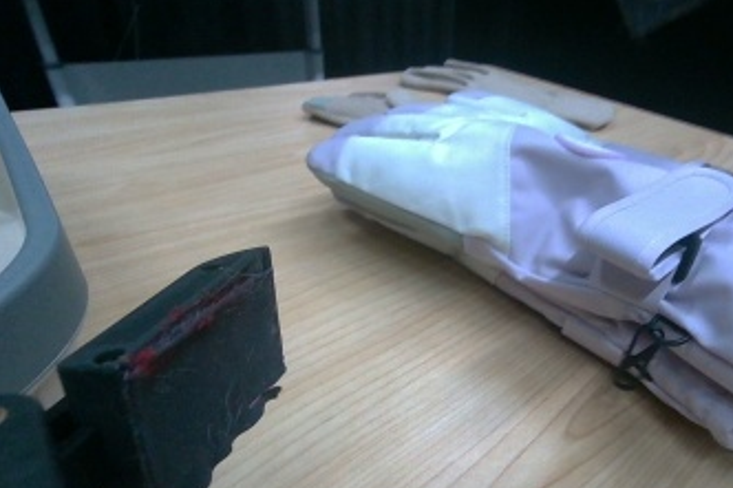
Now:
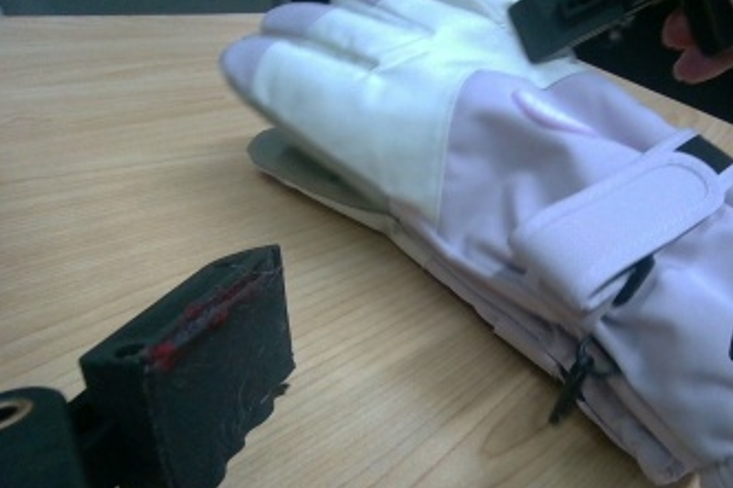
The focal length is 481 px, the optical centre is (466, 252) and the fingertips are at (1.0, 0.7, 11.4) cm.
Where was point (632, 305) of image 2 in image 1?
[689, 280]
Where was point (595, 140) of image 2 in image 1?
[630, 163]
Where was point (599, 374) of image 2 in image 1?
[671, 343]
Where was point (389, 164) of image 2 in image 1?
[461, 207]
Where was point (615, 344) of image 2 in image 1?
[680, 315]
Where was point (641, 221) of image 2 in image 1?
[682, 211]
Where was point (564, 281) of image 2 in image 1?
[627, 255]
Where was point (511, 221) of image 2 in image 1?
[573, 233]
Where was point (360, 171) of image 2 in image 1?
[436, 217]
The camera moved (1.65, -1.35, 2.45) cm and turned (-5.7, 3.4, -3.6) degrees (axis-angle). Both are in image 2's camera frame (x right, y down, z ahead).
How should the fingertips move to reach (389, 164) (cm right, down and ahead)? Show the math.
In image 1: (461, 207)
Lens distortion: small
Corrected for the turn = (461, 207) rotated by (5.7, -3.4, 3.6) degrees = (437, 157)
Disparity in x = 437 - 389 = 48 px
Pixels from centre = 437 - 466 = -29 px
Depth = (focal length × move right - pixels from centre × move ahead) / disparity = (481 × 1.65 - (-29) × 2.45) / 48 = (793.65 - (-71.05)) / 48 = 864.7 / 48 = 18.0 cm
Right of the camera = (x - centre x) × depth / focal length = (389 - 466) × 18.0 / 481 = -2.9 cm
Down from the camera = (y - centre y) × depth / focal length = (164 - 252) × 18.0 / 481 = -3.3 cm
Offset = (right, down, depth) - fingertips = (-2.9, -3.3, 18.0) - (1.0, 0.7, 11.4) = (-3.9, -4.0, 6.6) cm
If I closed now, would that point be between the fingertips? no
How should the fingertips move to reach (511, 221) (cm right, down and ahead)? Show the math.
In image 1: (573, 233)
Lens distortion: small
Corrected for the turn = (573, 233) rotated by (5.7, -3.4, 3.6) degrees = (547, 191)
Disparity in x = 547 - 511 = 36 px
Pixels from centre = 547 - 466 = 81 px
Depth = (focal length × move right - pixels from centre × move ahead) / disparity = (481 × 1.65 - 81 × 2.45) / 36 = (793.65 - 198.45) / 36 = 595.2 / 36 = 16.5 cm
Right of the camera = (x - centre x) × depth / focal length = (511 - 466) × 16.5 / 481 = 1.5 cm
Down from the camera = (y - centre y) × depth / focal length = (221 - 252) × 16.5 / 481 = -1.1 cm
Offset = (right, down, depth) - fingertips = (1.5, -1.1, 16.5) - (1.0, 0.7, 11.4) = (0.5, -1.8, 5.1) cm
If I closed now, would that point be between the fingertips? no
